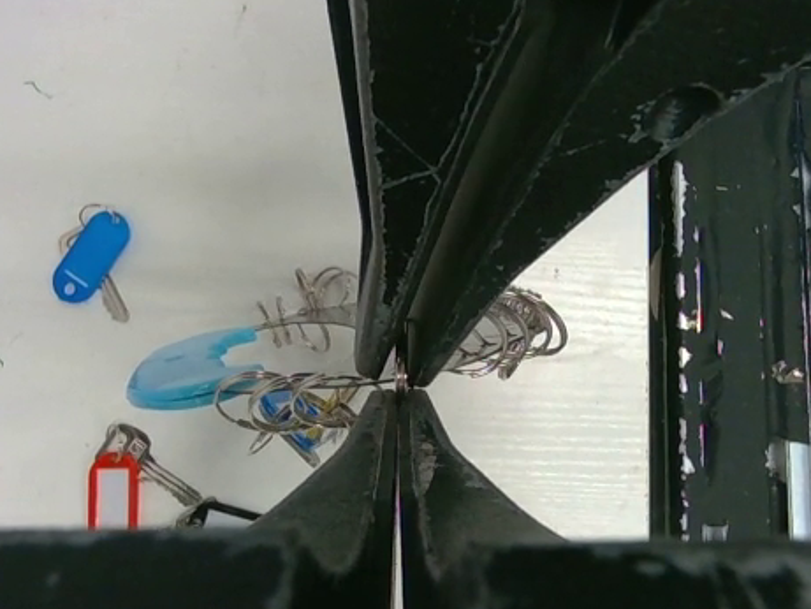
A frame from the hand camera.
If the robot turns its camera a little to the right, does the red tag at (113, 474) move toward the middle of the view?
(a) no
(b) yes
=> (a)
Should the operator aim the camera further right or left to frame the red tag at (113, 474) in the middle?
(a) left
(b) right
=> (a)
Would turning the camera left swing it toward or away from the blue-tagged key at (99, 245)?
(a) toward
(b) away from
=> (a)
